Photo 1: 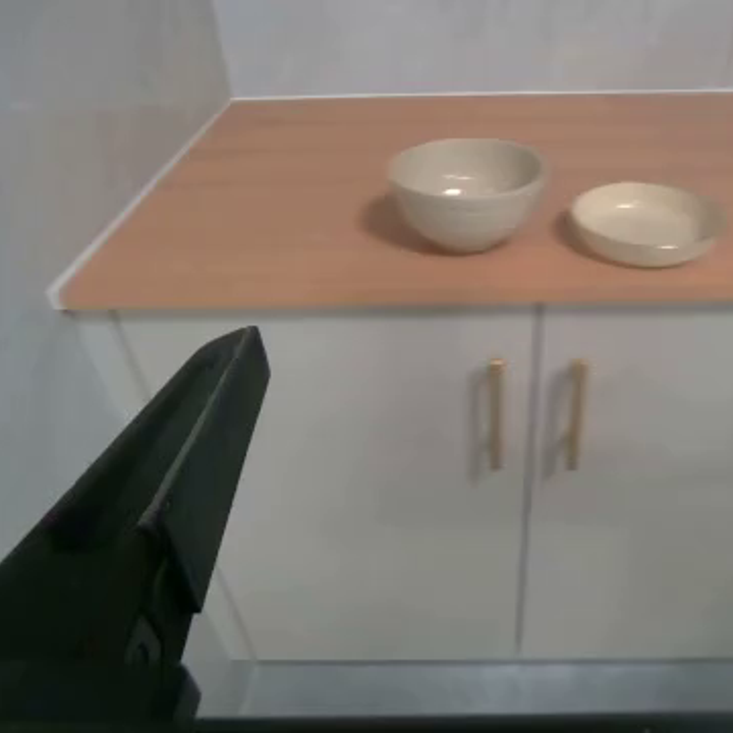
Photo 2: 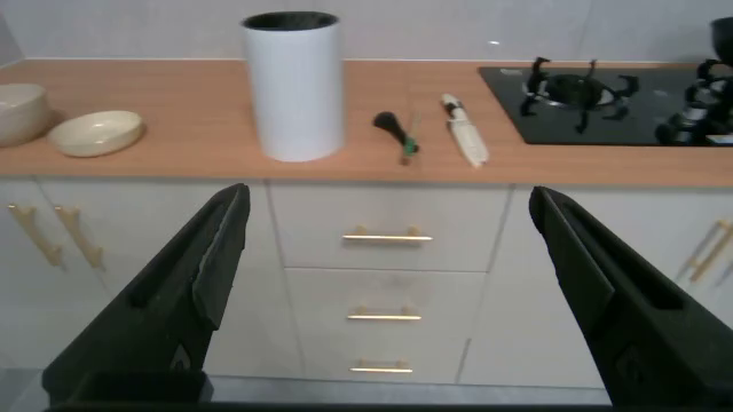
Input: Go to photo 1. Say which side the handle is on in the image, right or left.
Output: right
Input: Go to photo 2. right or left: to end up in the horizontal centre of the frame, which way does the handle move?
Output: right
